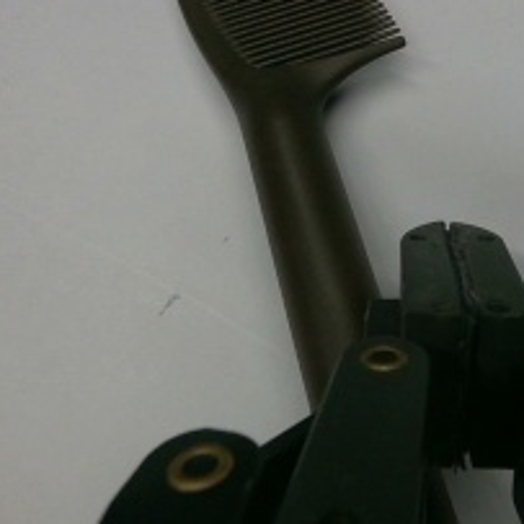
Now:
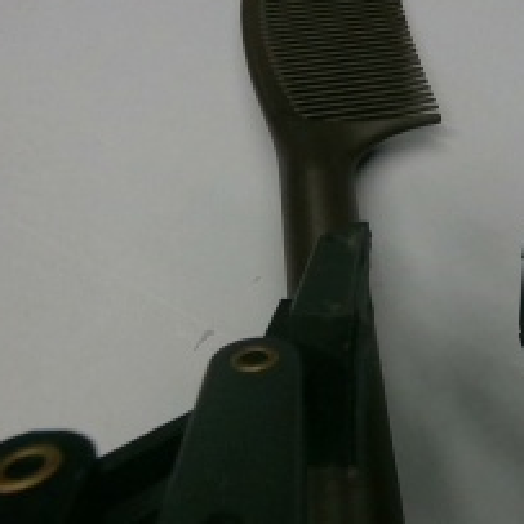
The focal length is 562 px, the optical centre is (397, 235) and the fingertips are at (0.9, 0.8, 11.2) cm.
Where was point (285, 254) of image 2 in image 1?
[262, 214]
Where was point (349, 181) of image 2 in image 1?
[319, 128]
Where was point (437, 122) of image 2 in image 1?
[401, 47]
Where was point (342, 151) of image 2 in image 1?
[305, 95]
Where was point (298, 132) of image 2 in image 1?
[254, 82]
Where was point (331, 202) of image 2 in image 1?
[304, 153]
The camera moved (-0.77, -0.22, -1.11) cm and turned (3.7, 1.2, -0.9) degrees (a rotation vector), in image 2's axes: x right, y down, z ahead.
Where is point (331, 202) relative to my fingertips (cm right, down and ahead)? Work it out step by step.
Match in image 1: (304, 153)
Lens distortion: small
Corrected for the turn = (304, 153) rotated by (-3.7, -1.2, 0.9) degrees = (294, 188)
Disparity in x = 294 − 331 = -37 px
Pixels from centre = 294 − 397 = -103 px
Depth = (focal length × move right − pixels from centre × move ahead) / disparity = (562 × (-0.77) − (-103) × (-1.11)) / (-37) = (-432.74 − 114.33) / (-37) = -547.07 / (-37) = 14.8 cm
Right of the camera = (x − centre x) × depth / focal length = (331 − 397) × 14.8 / 562 = -1.7 cm
Down from the camera = (y − centre y) × depth / focal length = (202 − 235) × 14.8 / 562 = -0.9 cm
Offset = (right, down, depth) − fingertips = (-1.7, -0.9, 14.8) − (0.9, 0.8, 11.2) = (-2.6, -1.7, 3.6) cm
Would closing now pinch that exact spot? no
